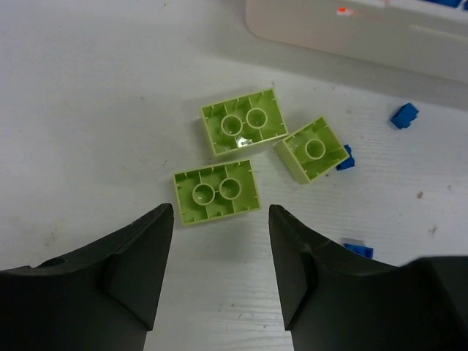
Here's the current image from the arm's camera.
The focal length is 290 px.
**Question:** Trimming a strip off just one side edge, which side, left or right, would you crop to cut out the blue brick seen at (406,113) but keep the lime-green brick seen at (311,151)?
**Answer:** Right.

**Question:** If the picture were mirrored horizontally, on which side of the blue brick seen at (406,113) would the lime-green brick seen at (311,151) show up, right or left?
**Answer:** Right.

